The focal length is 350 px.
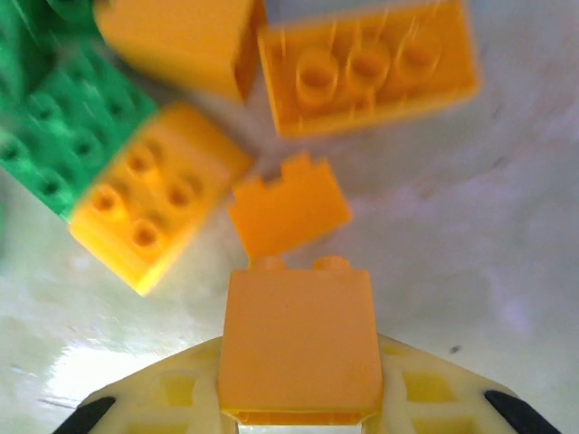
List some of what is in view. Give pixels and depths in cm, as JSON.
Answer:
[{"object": "orange brick", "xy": [298, 344], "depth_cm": 6.9}]

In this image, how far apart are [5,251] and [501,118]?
19.2cm

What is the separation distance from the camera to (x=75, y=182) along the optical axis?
0.362 feet

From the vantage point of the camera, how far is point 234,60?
9.9 cm

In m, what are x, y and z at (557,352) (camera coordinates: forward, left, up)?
(0.132, -0.100, -0.051)

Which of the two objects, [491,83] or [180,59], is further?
[491,83]

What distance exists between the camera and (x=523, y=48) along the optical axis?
0.423 feet

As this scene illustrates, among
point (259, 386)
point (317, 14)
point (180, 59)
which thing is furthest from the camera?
point (317, 14)

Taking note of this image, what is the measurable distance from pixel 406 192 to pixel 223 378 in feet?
0.304

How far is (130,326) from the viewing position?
131mm

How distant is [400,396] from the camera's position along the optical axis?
0.063 m

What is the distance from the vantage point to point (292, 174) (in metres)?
0.100

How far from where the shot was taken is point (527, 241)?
13.1cm

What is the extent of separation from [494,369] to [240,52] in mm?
143

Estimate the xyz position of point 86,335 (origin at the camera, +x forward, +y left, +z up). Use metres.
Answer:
(0.132, 0.078, -0.045)

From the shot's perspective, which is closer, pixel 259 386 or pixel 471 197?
pixel 259 386

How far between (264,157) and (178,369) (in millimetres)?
79

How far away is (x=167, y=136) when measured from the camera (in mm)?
111
